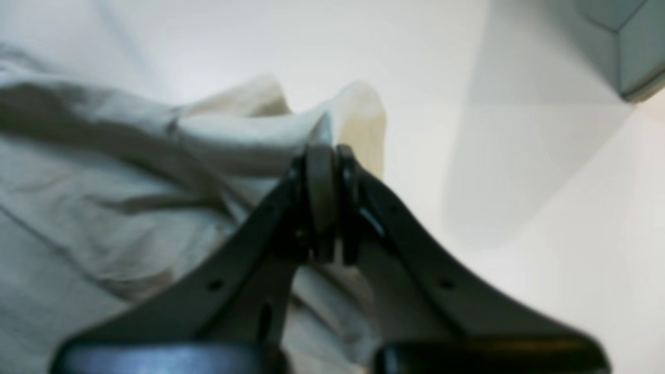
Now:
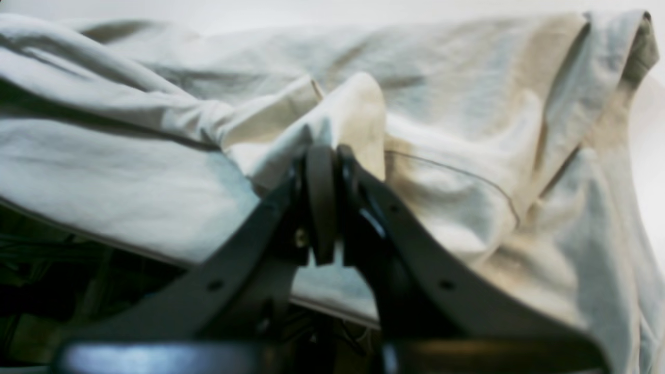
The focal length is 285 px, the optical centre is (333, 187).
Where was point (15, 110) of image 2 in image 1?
out of view
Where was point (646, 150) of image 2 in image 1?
out of view
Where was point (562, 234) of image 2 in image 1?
out of view
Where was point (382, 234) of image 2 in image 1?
on the gripper
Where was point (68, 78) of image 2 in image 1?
out of view
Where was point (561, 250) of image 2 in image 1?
out of view
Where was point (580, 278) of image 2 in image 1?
out of view
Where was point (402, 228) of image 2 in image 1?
on the gripper
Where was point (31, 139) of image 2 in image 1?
out of view
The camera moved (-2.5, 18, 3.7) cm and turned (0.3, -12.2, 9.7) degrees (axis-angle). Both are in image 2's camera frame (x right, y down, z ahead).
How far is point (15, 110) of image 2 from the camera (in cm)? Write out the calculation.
Match in image 1: out of view, so can't triangulate
Depth ≈ 26.3 cm
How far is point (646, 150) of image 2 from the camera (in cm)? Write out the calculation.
Match in image 1: out of view, so can't triangulate
Depth ≈ 15.7 cm
